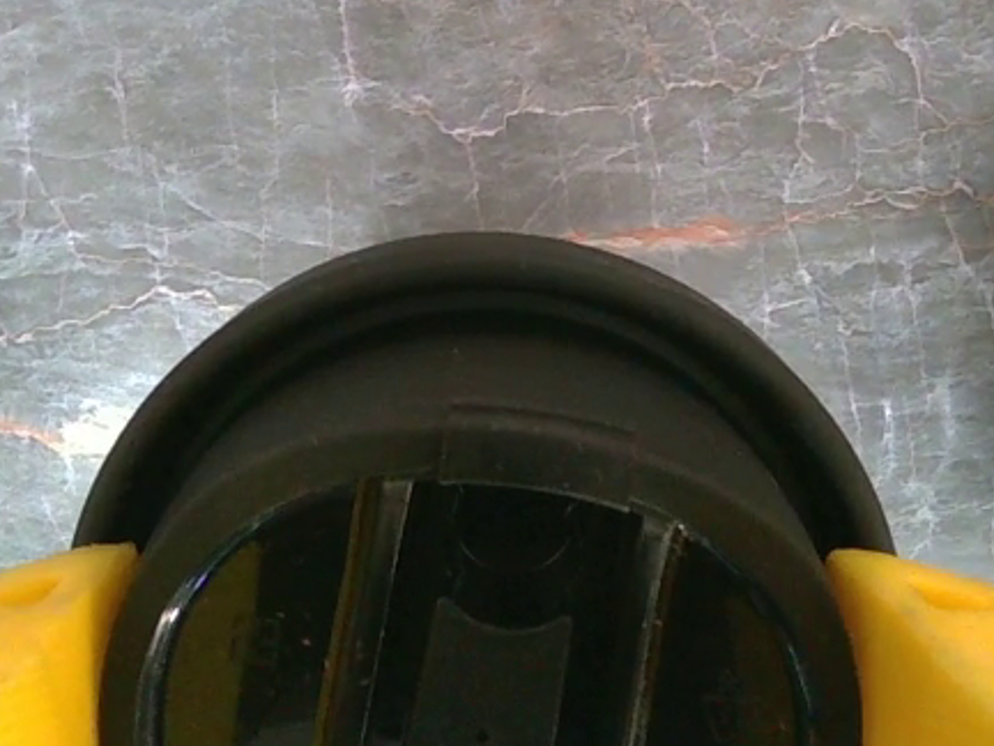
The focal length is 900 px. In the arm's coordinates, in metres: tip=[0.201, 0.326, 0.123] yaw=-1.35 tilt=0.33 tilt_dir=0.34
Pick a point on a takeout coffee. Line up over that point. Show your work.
Takeout coffee: at (477, 588)
Going straight down, the gripper lands at: (489, 596)
Offset right in the image ≈ -0.001 m
Offset up in the image ≈ 0.005 m
Image right, in the arm's axes = (cos(yaw), sin(yaw)) = (cos(-1.35), sin(-1.35)) = (0.219, -0.976)
Image up, in the arm's axes = (-sin(yaw), cos(yaw)) = (0.976, 0.219)
Move = offset right · image right + offset up · image up = -0.001 · (0.219, -0.976) + 0.005 · (0.976, 0.219) = (0.005, 0.002) m
New position = tip + move = (0.201, 0.326) + (0.005, 0.002) = (0.206, 0.328) m
Length of the move = √(0.005² + 0.002²) = 0.005 m
Lined up already (within 0.02 m)? 0.005 < 0.02, so yes
